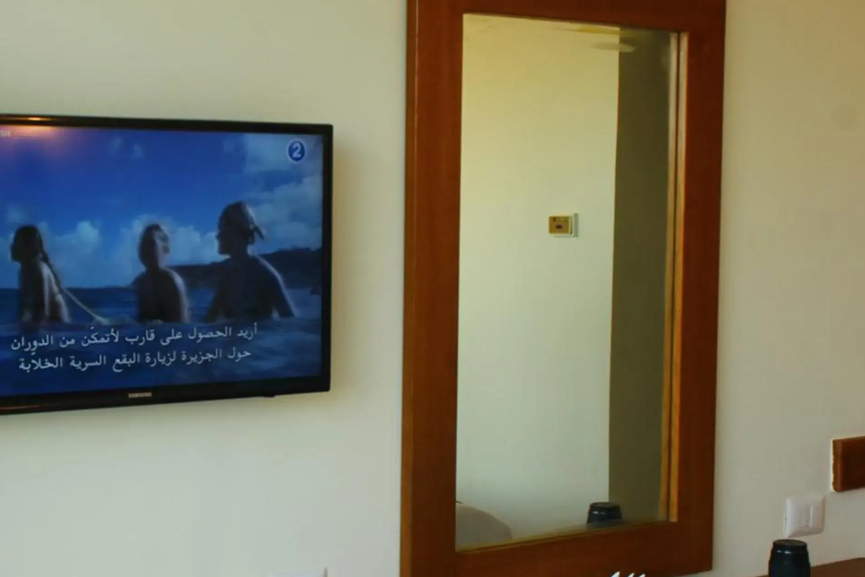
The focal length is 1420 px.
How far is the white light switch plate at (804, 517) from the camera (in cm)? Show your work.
Opposite edges: (803, 496), (803, 537)
Real size ~ 9.0 cm
Size in pixels = 537 - 496 = 41 px
Depth = focal length * real size / size in pixels = 1420 * 9.0 / 41 = 311.7 cm
